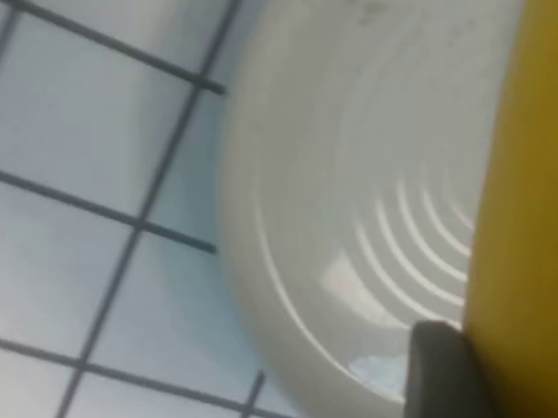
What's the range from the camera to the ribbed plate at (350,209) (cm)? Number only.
23.4
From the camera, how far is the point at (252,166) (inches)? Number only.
8.8
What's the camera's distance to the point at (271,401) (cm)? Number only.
23.6
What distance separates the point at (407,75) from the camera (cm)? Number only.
23.5
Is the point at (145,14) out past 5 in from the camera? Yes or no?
yes
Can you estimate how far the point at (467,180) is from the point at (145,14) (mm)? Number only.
104
